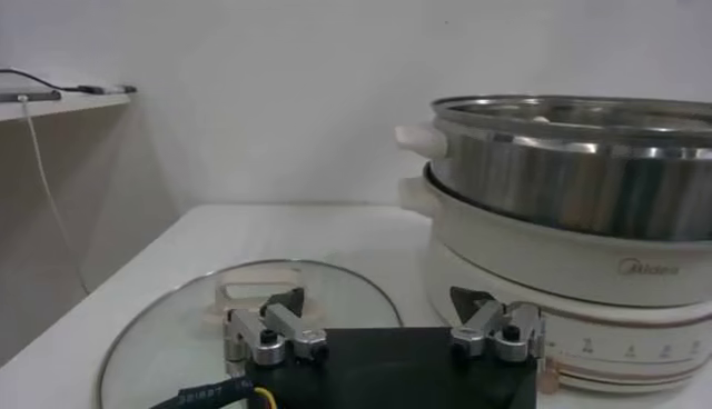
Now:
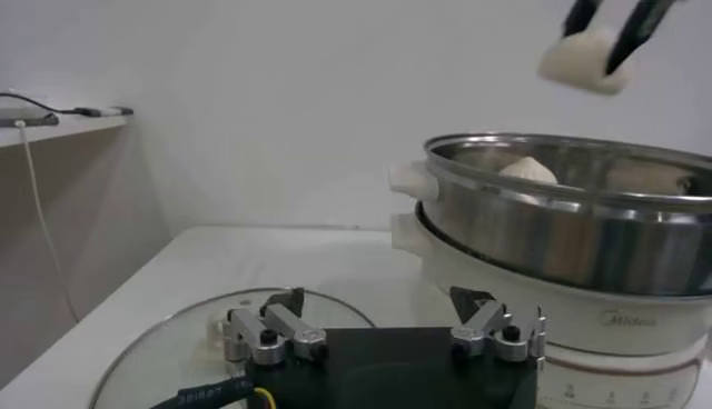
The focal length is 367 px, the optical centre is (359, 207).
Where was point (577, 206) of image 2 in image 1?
[595, 146]
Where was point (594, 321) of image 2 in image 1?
[613, 271]
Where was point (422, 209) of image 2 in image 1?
[430, 172]
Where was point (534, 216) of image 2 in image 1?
[548, 161]
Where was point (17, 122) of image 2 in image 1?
[19, 97]
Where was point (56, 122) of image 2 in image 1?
[58, 97]
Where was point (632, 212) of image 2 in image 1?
[654, 150]
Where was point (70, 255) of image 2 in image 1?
[81, 236]
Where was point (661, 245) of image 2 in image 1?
[686, 184]
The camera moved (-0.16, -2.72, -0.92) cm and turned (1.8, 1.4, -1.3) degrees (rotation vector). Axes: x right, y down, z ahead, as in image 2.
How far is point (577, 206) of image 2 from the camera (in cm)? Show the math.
In image 1: (595, 146)
Lens distortion: small
With the camera's turn undone = (595, 146) rotated by (-1.8, -1.4, 1.3) degrees = (583, 164)
Disparity in y = 164 − 206 = -42 px
Pixels from centre = 164 − 207 = -43 px
Depth = (focal length × move down − pixels from centre × move ahead) / disparity = (367 × (-2.72) − (-43) × (-0.92)) / (-42) = (-998.24 − 39.56) / (-42) = -1037.8 / (-42) = 24.7 cm
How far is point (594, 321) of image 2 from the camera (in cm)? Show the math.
In image 1: (613, 271)
Lens distortion: small
With the camera's turn undone = (613, 271) rotated by (-1.8, -1.4, 1.3) degrees = (600, 287)
Disparity in y = 287 − 321 = -34 px
Pixels from centre = 287 − 207 = 80 px
Depth = (focal length × move down − pixels from centre × move ahead) / disparity = (367 × (-2.72) − 80 × (-0.92)) / (-34) = (-998.24 − (-73.6)) / (-34) = -924.64 / (-34) = 27.2 cm
